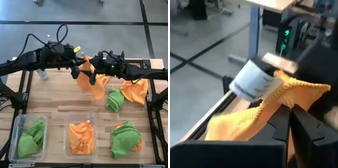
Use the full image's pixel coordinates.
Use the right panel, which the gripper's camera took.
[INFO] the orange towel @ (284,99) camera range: 102mm
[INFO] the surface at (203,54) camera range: 2365mm
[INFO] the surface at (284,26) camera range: 1963mm
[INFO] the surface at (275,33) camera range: 2929mm
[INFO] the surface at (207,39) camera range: 2693mm
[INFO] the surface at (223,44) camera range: 2621mm
